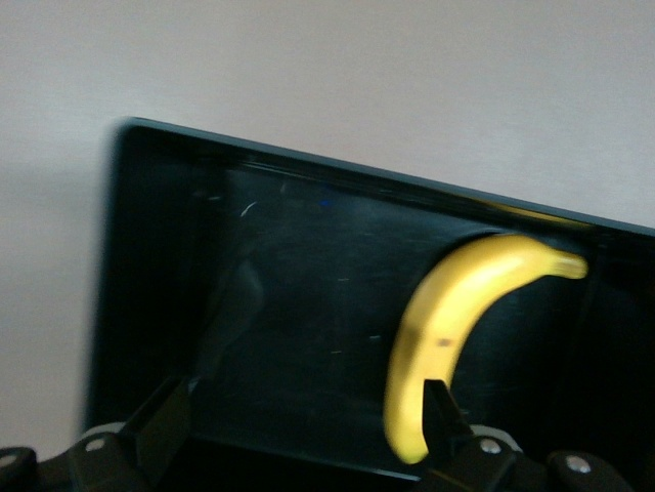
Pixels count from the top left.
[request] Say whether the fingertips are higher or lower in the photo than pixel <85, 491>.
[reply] The fingertips are higher in the photo.
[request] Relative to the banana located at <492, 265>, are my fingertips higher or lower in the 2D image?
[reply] The fingertips are lower in the 2D image.
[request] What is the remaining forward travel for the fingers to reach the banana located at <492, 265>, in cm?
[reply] Estimated 9.9cm.
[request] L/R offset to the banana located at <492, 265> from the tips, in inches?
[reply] Close to 4.6in to the right.
